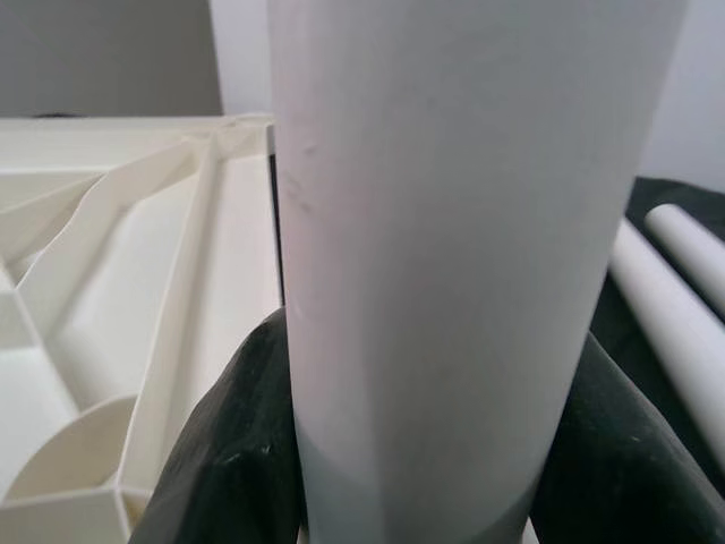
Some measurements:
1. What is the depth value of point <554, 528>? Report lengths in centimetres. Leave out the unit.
6.2
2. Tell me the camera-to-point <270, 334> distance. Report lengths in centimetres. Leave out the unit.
7.2
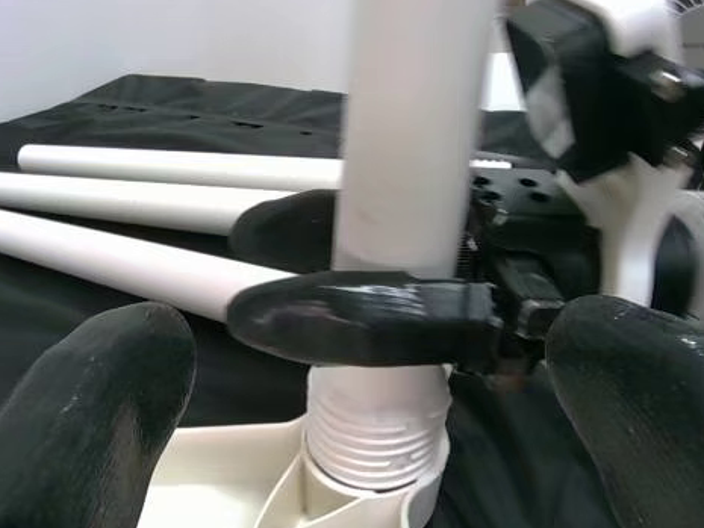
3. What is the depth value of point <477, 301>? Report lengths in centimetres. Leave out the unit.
17.2
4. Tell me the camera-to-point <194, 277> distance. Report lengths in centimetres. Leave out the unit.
31.4
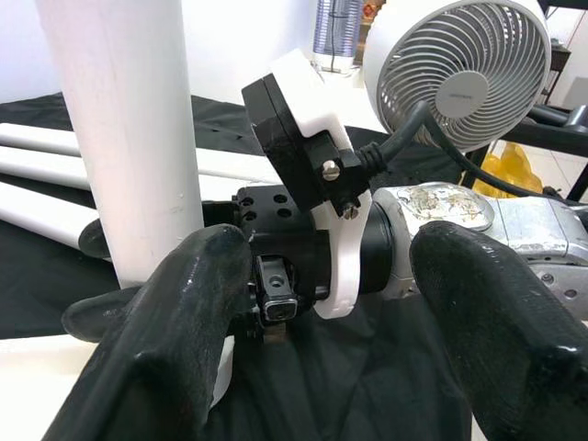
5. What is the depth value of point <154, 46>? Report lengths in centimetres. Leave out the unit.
11.6
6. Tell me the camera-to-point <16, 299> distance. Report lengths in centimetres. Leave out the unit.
24.0
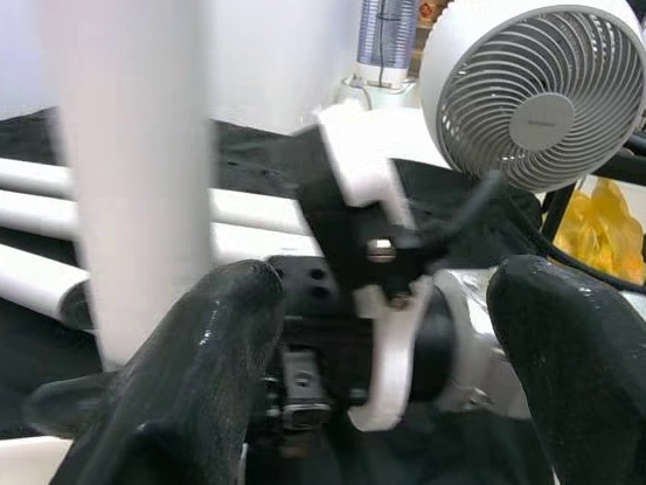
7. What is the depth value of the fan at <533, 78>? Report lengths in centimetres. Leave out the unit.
50.4
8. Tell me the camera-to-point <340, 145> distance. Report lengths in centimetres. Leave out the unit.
13.0
